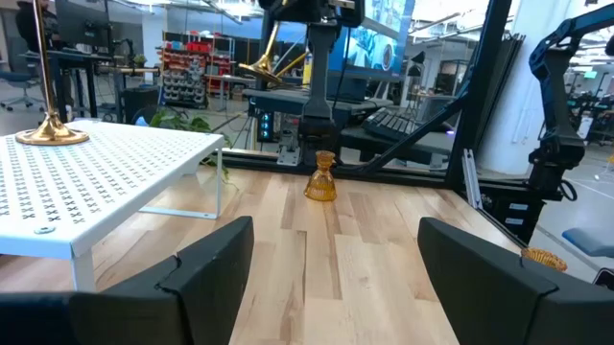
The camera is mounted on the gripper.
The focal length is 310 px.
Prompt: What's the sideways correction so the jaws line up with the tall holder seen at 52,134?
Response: left: 34 centimetres

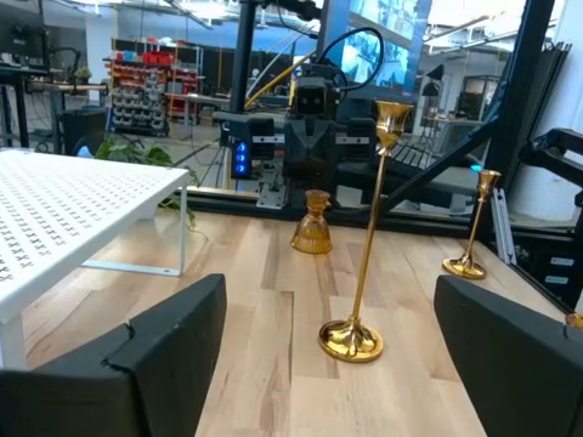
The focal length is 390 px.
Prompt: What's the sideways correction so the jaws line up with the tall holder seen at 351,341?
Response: right: 5 centimetres

